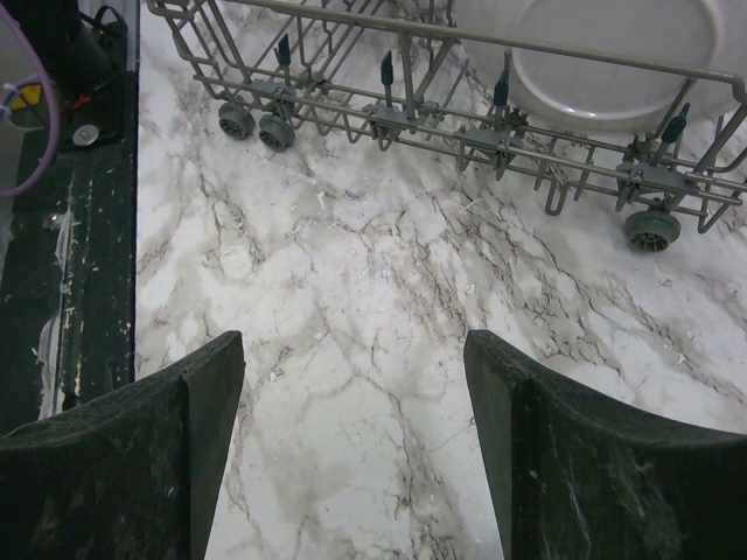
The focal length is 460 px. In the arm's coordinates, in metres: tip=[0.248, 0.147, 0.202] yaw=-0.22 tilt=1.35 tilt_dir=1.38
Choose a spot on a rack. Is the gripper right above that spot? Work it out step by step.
Rack: pixel (636, 174)
Where the gripper would land: (395, 431)
Offset right in the image ≈ 0.163 m
Offset up in the image ≈ 0.138 m
Image right, in the arm's axes = (cos(yaw), sin(yaw)) = (cos(-0.22), sin(-0.22)) = (0.976, -0.218)
Image up, in the arm's axes = (-sin(yaw), cos(yaw)) = (0.218, 0.976)
Move = offset right * image right + offset up * image up = 0.163 * (0.976, -0.218) + 0.138 * (0.218, 0.976) = (0.189, 0.099) m
New position = tip + move = (0.248, 0.147) + (0.189, 0.099) = (0.437, 0.246) m
Distance to move = sqrt(0.189^2 + 0.099^2) = 0.213 m
Lined up (within 0.02 m)? 0.213 >= 0.02, so no
